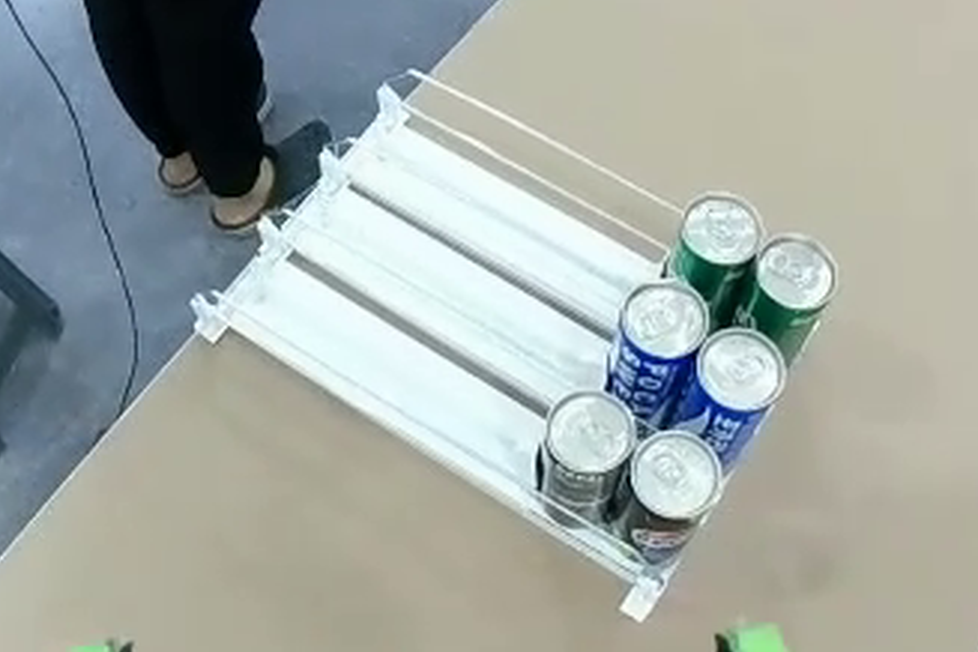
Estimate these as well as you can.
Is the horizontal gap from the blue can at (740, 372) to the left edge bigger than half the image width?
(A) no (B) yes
B
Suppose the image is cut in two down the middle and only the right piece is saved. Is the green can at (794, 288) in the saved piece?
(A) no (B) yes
B
